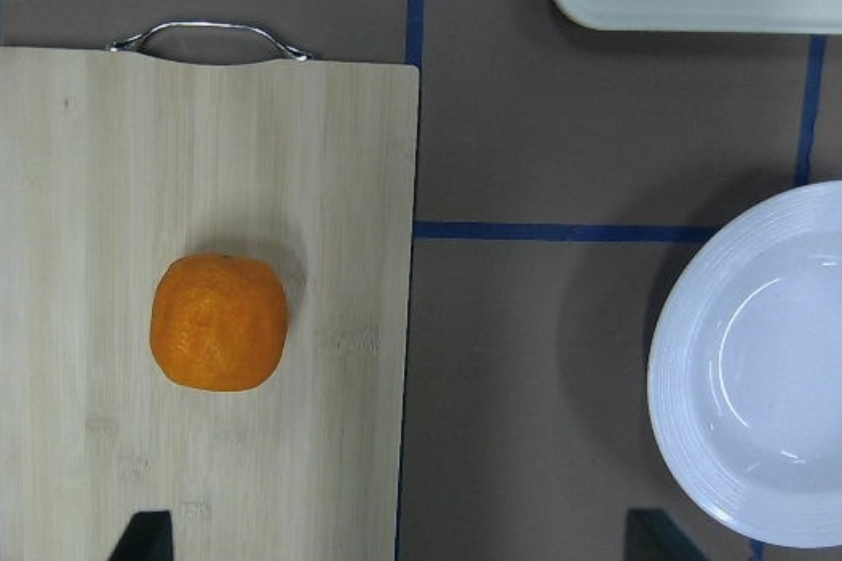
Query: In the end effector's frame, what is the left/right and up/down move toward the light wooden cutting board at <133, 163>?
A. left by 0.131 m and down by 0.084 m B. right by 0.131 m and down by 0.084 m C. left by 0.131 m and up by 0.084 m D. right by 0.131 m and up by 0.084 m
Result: C
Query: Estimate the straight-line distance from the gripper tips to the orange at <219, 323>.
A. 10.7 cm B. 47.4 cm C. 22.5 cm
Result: C
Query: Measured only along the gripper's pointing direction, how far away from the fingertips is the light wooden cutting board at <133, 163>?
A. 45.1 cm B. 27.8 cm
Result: B
